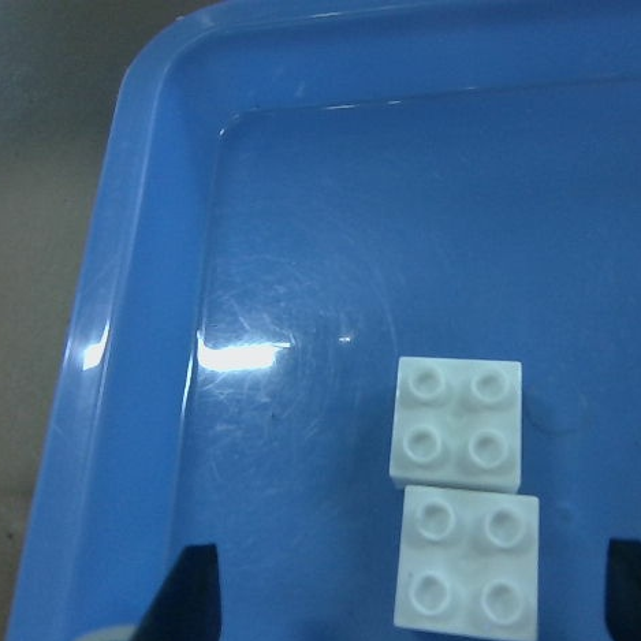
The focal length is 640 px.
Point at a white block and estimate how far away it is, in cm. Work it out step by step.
Location: (470, 543)
Edge pixels: (399, 558), (536, 570)
Size in the image = √((536 − 399)² + (570 − 558)²) = 138 px
Actual size ≈ 3.2 cm
Depth = focal length × actual size / size in the image = 640 × 3.2 / 138 = 14.8 cm
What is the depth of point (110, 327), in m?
0.174
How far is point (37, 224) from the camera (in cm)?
23.1
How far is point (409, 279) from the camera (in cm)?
20.0
